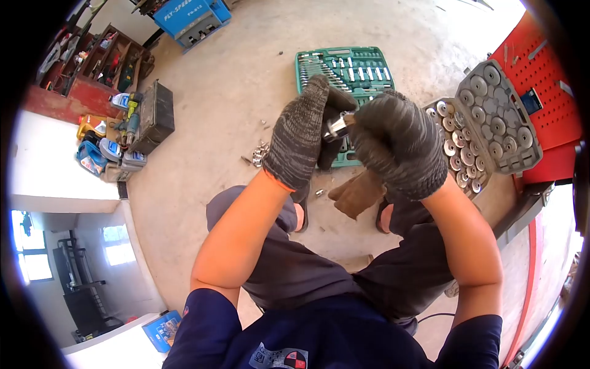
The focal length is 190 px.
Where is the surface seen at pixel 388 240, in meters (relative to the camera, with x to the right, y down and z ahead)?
(0.375, 0.221, 0.726)

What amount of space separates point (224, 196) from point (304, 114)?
0.819 feet

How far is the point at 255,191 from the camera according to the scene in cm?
23.0

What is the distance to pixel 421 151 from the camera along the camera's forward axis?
0.136 meters

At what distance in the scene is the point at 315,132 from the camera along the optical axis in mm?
184

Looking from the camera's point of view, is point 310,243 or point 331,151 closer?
point 331,151

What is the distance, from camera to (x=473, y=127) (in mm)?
605

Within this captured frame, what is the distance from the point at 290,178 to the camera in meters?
0.205

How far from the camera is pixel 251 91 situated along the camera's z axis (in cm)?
88.8

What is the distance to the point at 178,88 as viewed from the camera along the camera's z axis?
99.1cm

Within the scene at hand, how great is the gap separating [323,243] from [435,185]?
66.3 centimetres

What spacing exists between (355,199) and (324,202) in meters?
0.383

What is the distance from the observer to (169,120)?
0.935 metres

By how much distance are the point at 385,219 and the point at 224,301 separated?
59.4 cm

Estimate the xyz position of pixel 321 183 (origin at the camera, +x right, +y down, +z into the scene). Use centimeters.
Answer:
(8.7, -2.2, 77.7)

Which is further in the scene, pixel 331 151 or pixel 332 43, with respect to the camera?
pixel 332 43

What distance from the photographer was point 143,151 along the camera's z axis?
0.957m

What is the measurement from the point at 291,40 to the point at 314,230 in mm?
1067

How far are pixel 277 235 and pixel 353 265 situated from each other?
0.492m

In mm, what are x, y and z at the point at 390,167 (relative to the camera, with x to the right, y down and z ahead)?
(86, -21, 166)
